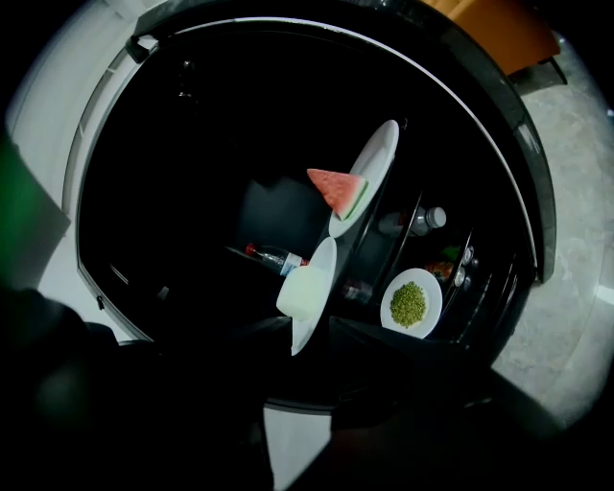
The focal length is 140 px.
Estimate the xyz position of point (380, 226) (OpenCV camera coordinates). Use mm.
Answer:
(204, -54, 382)

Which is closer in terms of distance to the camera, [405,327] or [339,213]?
[339,213]

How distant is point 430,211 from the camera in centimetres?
22.7

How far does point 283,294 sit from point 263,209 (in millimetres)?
277

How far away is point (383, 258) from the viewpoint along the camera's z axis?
0.404 meters

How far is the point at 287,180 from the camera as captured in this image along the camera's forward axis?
1.203 feet

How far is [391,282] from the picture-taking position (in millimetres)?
315

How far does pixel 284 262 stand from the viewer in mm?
345

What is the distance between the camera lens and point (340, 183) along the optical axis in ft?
0.502

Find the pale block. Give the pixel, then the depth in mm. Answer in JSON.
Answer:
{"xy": [305, 292], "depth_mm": 155}

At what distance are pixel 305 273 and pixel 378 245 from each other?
311 millimetres

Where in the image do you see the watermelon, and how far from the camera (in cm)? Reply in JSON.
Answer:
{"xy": [339, 191], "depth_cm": 15.7}

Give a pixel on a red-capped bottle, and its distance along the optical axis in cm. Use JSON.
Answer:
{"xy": [272, 256], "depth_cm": 35.3}

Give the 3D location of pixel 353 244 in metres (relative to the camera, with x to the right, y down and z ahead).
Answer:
(0.043, -0.002, 0.134)

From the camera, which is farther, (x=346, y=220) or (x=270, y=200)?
(x=270, y=200)

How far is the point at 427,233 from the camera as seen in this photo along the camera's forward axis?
0.851ft

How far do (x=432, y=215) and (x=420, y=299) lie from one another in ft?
0.526

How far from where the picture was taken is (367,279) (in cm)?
40.1

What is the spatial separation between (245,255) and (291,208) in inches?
7.08

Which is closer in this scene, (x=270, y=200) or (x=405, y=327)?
(x=405, y=327)
